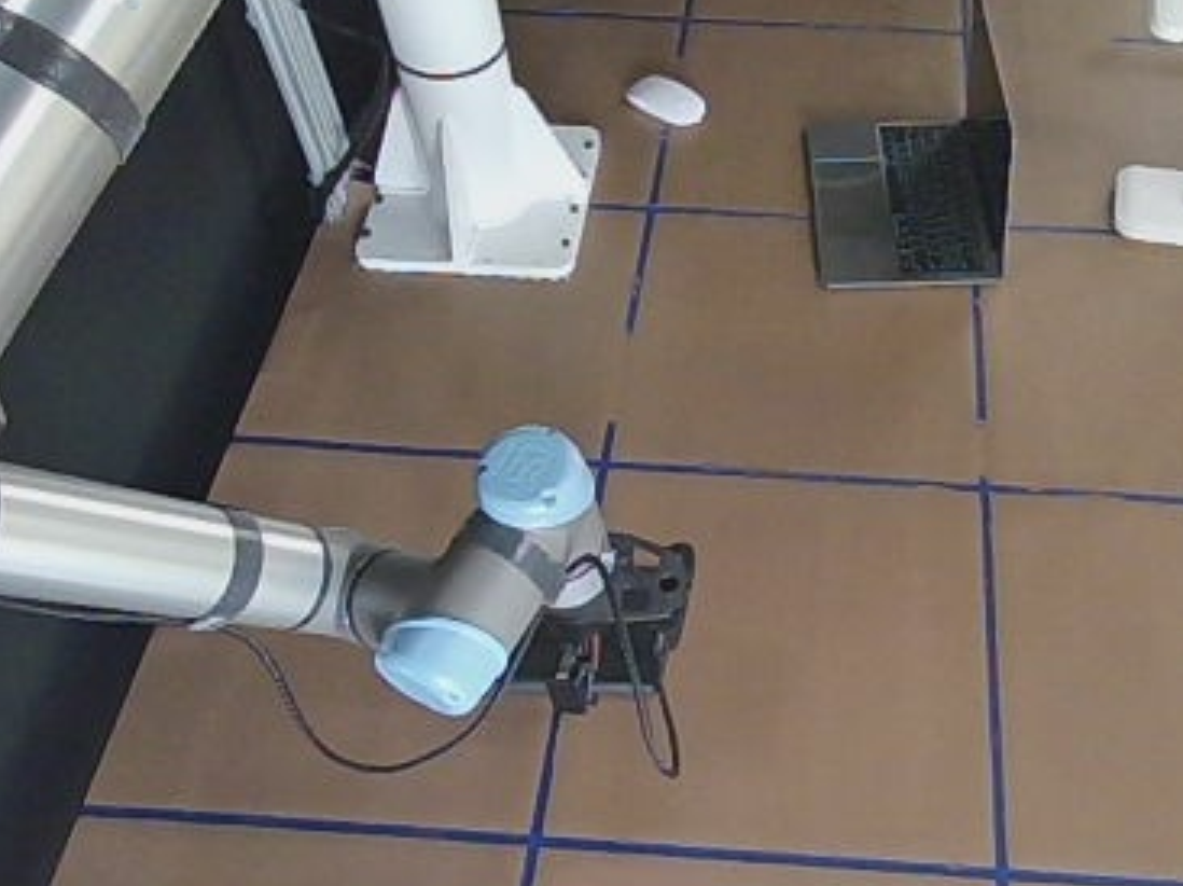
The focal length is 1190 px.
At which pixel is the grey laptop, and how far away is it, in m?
(929, 198), 1.493 m
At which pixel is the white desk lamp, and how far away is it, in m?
(1152, 208), 1.453 m
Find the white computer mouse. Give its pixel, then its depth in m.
(673, 101), 1.568 m
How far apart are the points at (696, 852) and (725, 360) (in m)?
0.561
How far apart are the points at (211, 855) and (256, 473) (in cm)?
40.9
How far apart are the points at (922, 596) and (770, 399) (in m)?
0.291
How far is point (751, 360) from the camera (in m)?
1.341
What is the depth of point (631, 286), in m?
1.405
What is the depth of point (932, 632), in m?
1.145
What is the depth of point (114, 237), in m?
1.166
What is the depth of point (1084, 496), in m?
1.233
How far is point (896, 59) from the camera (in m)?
1.661
